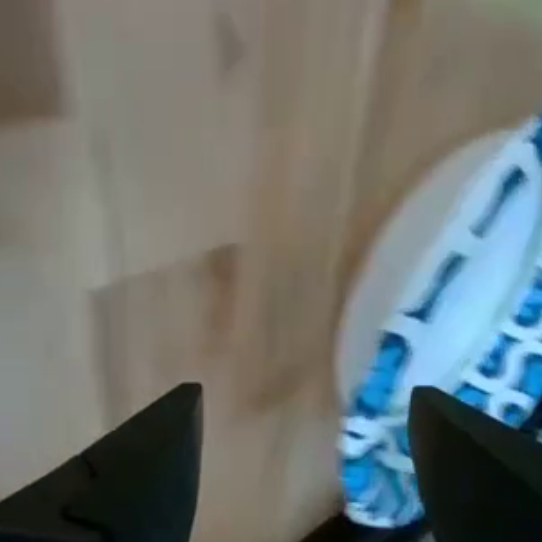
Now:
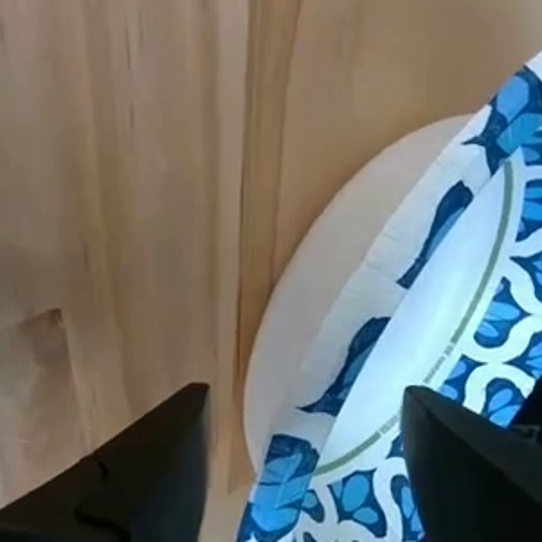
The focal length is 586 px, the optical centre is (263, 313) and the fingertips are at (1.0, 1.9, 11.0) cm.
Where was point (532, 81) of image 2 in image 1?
out of view
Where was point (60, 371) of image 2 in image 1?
[230, 287]
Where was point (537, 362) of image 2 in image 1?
out of view
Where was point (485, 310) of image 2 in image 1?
[523, 295]
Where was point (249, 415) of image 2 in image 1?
[343, 355]
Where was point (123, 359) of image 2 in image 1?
[265, 286]
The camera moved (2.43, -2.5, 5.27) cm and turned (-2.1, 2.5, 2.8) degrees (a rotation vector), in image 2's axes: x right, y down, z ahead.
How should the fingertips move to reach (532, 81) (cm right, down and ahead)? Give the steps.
Match in image 1: out of view, so can't triangulate
Estimated depth ≈ 11.9 cm
Right of the camera = (x − centre x) × depth ÷ focal length = (532 − 263) × 11.9 ÷ 586 = 5.5 cm
Down from the camera = (y − centre y) × depth ÷ focal length = (81 − 313) × 11.9 ÷ 586 = -4.7 cm
Offset = (right, down, depth) − fingertips = (5.5, -4.7, 11.9) − (1.0, 1.9, 11.0) = (4.5, -6.6, 0.9) cm
Between the fingers? no
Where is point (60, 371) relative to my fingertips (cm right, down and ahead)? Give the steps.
Match in image 1: (230, 287)
Lens distortion: small
With the camera's turn undone = (230, 287) rotated by (2.1, -2.5, -2.8) degrees = (202, 268)
Shift in x = 202 − 60 = 142 px
Pixels from centre = 202 − 263 = -61 px
Depth = (focal length × move right − pixels from centre × move ahead) ÷ shift = (586 × 2.43 − (-61) × 5.27) ÷ 142 = (1423.98 − (-321.47)) ÷ 142 = 1745.45 ÷ 142 = 12.3 cm
Right of the camera = (x − centre x) × depth ÷ focal length = (60 − 263) × 12.3 ÷ 586 = -4.3 cm
Down from the camera = (y − centre y) × depth ÷ focal length = (371 − 313) × 12.3 ÷ 586 = 1.2 cm
Offset = (right, down, depth) − fingertips = (-4.3, 1.2, 12.3) − (1.0, 1.9, 11.0) = (-5.3, -0.7, 1.3) cm
Between the fingers? no
